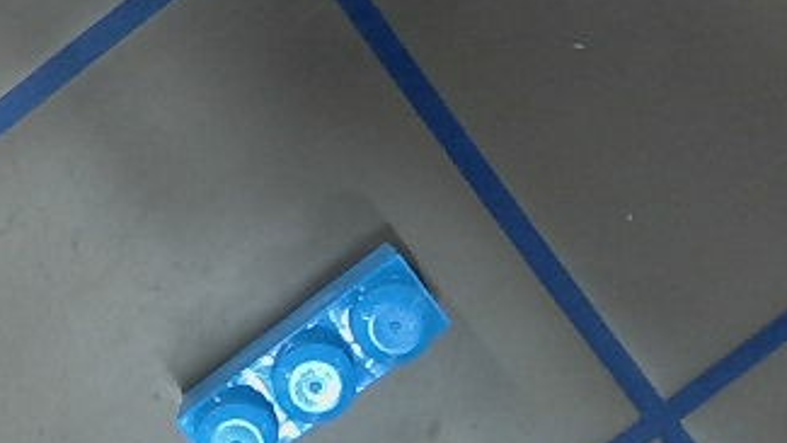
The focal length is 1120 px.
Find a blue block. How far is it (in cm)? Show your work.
Pixel: (376, 318)
Edge pixels: (277, 325), (343, 412)
Apparent size = √((343 − 277)² + (412 − 325)²) = 109 px
Real size ≈ 3.8 cm
Distance = focal length × real size ÷ apparent size = 1120 × 3.8 ÷ 109 = 39.0 cm
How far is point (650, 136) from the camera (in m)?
0.409
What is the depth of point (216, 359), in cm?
41.1
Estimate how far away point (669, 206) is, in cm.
41.3
